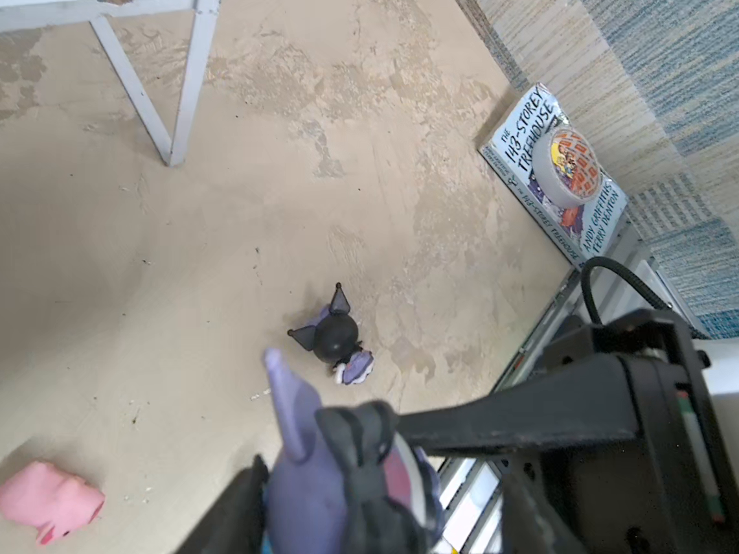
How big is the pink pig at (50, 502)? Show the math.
True size: about 4.1 cm
Edges: (15, 475), (81, 526)
Apparent size = sqrt((81 - 15)^2 + (526 - 475)^2) = 83 px
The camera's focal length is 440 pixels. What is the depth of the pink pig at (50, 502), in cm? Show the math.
Distance from the camera = focal length * true size / apparent size = 440 * 4.1 / 83 = 21.7 cm
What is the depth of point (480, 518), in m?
0.37
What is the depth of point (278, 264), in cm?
34.9
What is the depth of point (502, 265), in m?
0.47
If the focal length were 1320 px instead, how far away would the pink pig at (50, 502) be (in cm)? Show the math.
Distance from the camera = focal length * true size / apparent size = 1320 * 4.1 / 83 = 65.2 cm
